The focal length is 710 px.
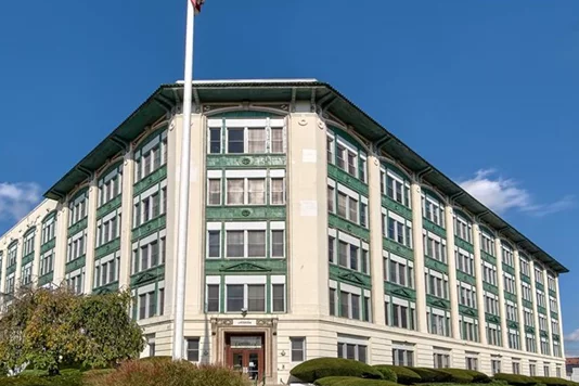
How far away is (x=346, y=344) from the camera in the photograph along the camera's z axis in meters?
41.4

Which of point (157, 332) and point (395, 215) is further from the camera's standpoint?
point (395, 215)

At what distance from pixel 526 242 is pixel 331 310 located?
150 ft

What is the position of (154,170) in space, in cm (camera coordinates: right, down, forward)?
(-838, -138, 4378)

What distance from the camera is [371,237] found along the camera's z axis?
152 ft

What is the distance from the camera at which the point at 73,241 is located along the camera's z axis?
56908 millimetres

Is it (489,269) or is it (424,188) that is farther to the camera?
(489,269)

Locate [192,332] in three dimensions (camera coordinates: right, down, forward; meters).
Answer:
(-5.22, 7.49, 38.11)

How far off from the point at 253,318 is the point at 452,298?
24.2 m

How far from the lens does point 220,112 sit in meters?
41.6

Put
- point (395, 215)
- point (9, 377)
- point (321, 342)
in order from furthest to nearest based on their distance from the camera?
1. point (395, 215)
2. point (321, 342)
3. point (9, 377)

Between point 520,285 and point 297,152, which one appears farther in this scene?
point 520,285

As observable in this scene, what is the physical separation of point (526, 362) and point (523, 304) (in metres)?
6.35

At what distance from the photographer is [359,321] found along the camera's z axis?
4310 cm

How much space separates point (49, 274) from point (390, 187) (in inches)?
1221

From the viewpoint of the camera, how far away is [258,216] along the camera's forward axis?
4027 centimetres

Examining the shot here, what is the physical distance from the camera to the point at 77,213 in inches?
2247

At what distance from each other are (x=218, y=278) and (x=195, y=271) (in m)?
1.34

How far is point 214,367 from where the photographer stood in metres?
17.2

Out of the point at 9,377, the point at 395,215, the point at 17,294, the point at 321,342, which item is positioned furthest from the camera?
the point at 395,215

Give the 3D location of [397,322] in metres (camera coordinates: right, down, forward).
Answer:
(7.24, 8.71, 48.32)

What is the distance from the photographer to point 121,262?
46.1 meters

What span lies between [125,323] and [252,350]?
10.2 meters
